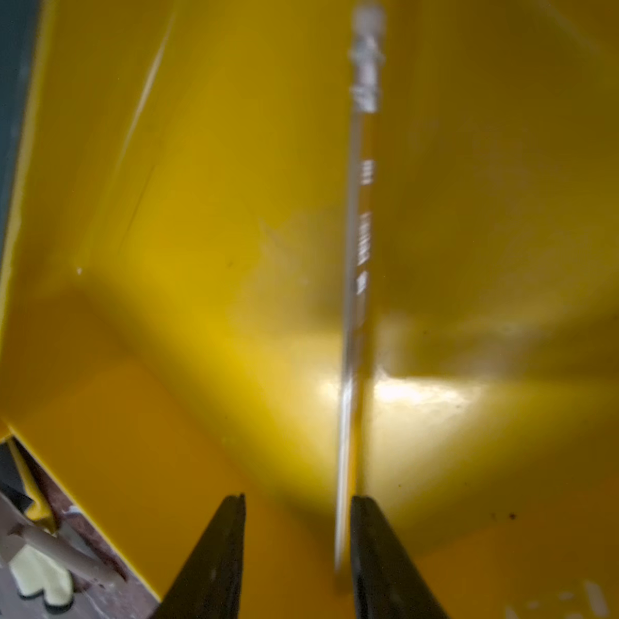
(1) How far ahead, along the approach direction, is the yellow pencil at pixel x=360, y=242 from the gripper fingers, in m?
Solution: 0.043 metres
(2) Where do I need to move, side to side and up and down, to be pointing at the yellow pencil at pixel x=360, y=242, in m?
Solution: 0.019 metres to the right and 0.057 metres up
